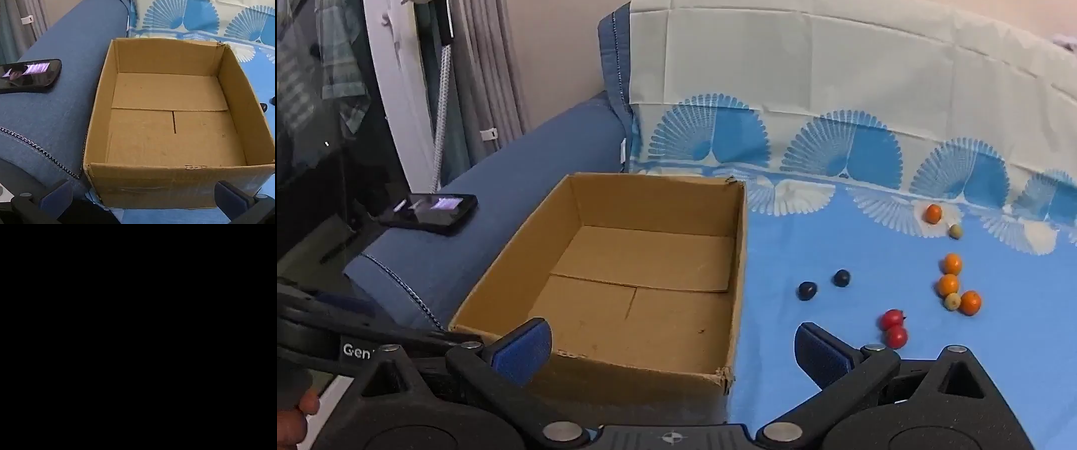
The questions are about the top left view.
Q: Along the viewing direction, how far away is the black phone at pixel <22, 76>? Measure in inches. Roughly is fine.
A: 13in.
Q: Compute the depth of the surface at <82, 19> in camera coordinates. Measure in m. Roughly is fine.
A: 0.53m.
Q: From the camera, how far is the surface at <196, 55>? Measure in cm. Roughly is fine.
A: 51cm.
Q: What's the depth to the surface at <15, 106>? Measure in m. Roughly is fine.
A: 0.30m.
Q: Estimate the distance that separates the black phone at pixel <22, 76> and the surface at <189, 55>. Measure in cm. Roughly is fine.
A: 37cm.
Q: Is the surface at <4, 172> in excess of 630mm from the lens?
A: No.
